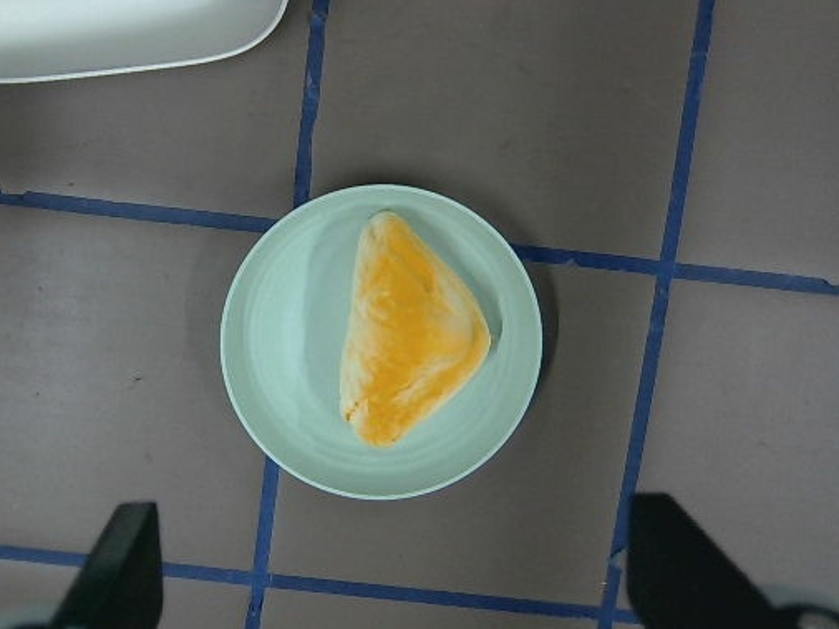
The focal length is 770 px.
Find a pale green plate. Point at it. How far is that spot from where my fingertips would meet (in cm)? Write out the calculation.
Where the fingertips would meet: pixel (390, 518), depth ~ 16.0 cm
Pale green plate: pixel (289, 294), depth ~ 48.8 cm
Forward = object depth - fingertip depth = 48.8 - 16.0 = 32.8 cm
Right of the fingertips ~ -4.2 cm
Down from the fingertips ~ -1.9 cm
Distance = sqrt(forward**2 + right**2 + down**2) = sqrt(32.8**2 + (-4.2)**2 + (-1.9)**2) = 33.1 cm
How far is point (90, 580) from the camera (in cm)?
11.6
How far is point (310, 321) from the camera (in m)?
0.492
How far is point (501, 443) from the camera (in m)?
0.487
